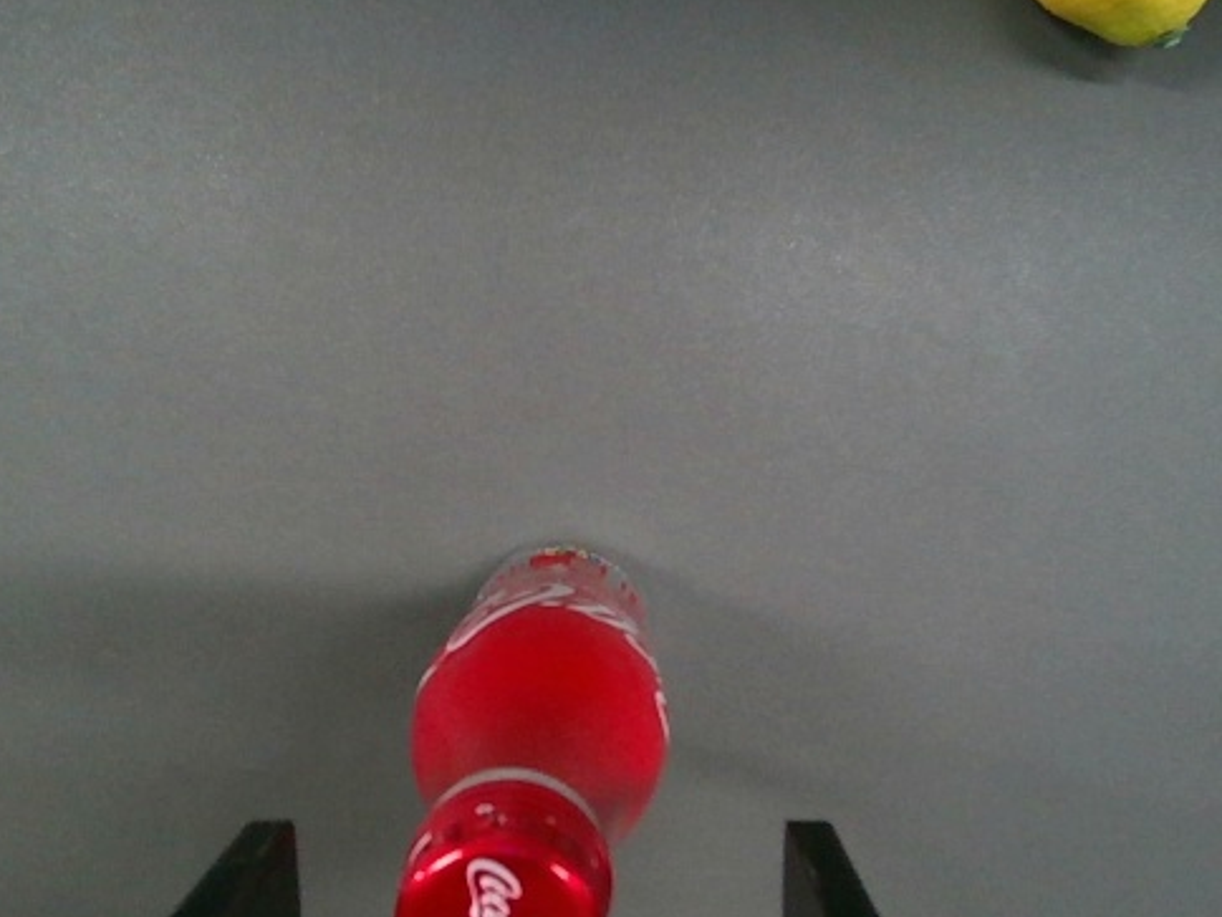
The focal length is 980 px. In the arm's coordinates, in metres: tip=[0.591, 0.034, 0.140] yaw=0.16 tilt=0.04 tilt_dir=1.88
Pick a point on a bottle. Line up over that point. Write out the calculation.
Bottle: at (541, 711)
Where the gripper would land: (528, 851)
Gap right in the image ≈ 0.001 m
Gap up in the image ≈ 0.019 m
Image right, in the arm's axes = (cos(yaw), sin(yaw)) = (cos(0.16), sin(0.16)) = (0.987, 0.159)
Image up, in the arm's axes = (-sin(yaw), cos(yaw)) = (-0.159, 0.987)
Move = gap right * image right + gap up * image up = 0.001 * (0.987, 0.159) + 0.019 * (-0.159, 0.987) = (-0.002, 0.019) m
Target = tip + move = (0.591, 0.034) + (-0.002, 0.019) = (0.589, 0.053) m
Distance to move = sqrt((-0.002)^2 + 0.019^2) = 0.019 m
Lined up to begin with (within 0.02 m)? 0.019 < 0.02, so yes
